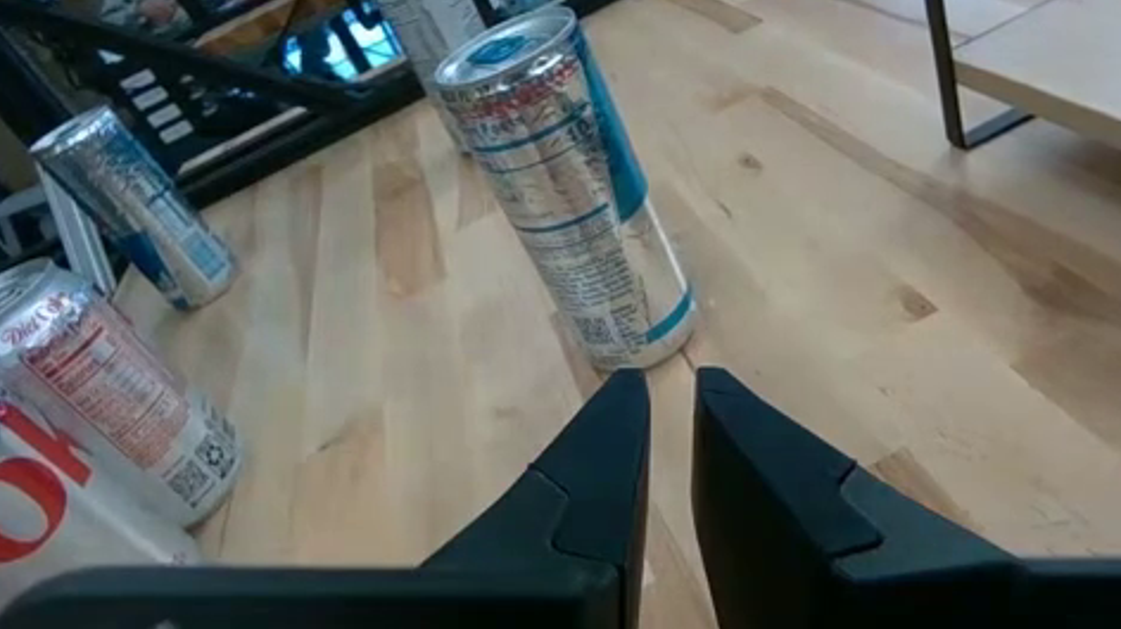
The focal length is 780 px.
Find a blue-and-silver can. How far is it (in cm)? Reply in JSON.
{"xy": [91, 153], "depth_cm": 47.4}
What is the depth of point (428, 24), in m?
0.487
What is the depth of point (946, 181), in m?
0.312
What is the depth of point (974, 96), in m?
0.351
